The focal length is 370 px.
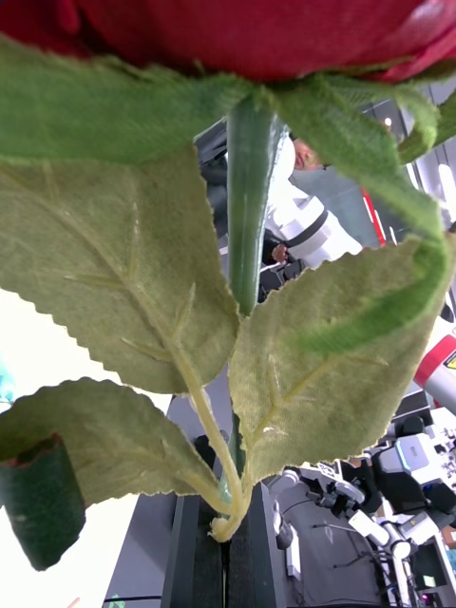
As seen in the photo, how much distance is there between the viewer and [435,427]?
1800 millimetres

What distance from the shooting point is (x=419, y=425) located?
1825 millimetres

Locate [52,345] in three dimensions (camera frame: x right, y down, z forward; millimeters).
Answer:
(-253, 60, 543)

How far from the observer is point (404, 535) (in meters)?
1.532

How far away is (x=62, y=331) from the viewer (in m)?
0.567

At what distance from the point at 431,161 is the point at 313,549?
4.691 metres

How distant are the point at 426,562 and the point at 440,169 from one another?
4570mm

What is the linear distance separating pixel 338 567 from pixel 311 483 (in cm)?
320.9

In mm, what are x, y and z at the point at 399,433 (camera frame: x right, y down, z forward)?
(870, 651, 1856)

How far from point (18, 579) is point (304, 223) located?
1.716 feet

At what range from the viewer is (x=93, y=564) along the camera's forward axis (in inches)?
18.64

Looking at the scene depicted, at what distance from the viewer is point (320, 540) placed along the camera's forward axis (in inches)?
142.92

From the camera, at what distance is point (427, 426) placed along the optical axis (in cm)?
182.4

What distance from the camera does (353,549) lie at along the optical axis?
173.83 inches

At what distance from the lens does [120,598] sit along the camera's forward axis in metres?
0.551

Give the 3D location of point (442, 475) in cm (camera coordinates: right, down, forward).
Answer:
(95.0, 75.4, 161.9)
